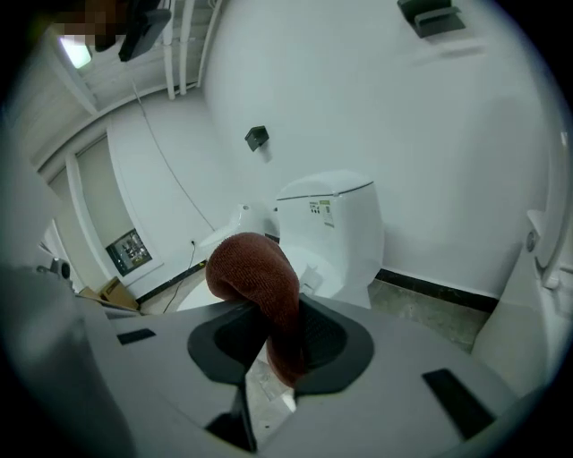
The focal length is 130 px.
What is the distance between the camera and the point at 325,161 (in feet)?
2.082

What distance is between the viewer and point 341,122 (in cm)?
46.3

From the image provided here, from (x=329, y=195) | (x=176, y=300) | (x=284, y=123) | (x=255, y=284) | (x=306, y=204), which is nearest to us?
(x=255, y=284)

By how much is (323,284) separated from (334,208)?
205mm

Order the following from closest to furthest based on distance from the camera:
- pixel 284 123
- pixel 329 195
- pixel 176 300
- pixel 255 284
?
pixel 255 284 → pixel 329 195 → pixel 284 123 → pixel 176 300

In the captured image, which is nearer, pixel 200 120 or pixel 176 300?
pixel 176 300

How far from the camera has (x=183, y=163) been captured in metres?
1.462

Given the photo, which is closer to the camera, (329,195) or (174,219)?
(329,195)

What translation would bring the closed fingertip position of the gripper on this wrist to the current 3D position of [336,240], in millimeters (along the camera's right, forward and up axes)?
(136, 226, 21)

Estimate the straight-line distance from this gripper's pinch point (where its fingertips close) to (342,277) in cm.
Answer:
27.5

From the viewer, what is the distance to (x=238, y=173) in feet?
5.124

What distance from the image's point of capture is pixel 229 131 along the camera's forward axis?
1259 mm

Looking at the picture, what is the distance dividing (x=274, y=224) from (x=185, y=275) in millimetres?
1471

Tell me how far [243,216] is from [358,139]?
1019 millimetres

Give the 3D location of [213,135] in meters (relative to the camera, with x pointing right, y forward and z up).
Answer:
(-1.040, 1.588, 1.334)

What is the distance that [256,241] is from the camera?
94mm

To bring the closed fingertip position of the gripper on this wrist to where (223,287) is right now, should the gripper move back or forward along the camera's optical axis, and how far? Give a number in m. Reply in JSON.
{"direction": "back", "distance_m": 0.019}

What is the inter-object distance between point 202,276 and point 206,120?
2198 mm

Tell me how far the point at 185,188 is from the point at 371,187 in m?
2.015

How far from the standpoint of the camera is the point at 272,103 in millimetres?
664

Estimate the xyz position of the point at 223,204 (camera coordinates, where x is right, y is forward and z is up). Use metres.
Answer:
(-0.879, 1.793, 0.331)

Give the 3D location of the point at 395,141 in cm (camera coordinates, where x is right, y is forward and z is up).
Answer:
(38.9, 35.1, 30.6)

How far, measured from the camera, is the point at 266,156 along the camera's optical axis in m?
1.001

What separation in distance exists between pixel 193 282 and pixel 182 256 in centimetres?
43.2

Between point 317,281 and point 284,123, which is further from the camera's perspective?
point 284,123

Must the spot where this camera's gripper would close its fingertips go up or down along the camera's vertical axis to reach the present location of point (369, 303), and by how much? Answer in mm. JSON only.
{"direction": "down", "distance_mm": 311}

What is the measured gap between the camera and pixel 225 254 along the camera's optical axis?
0.086 m
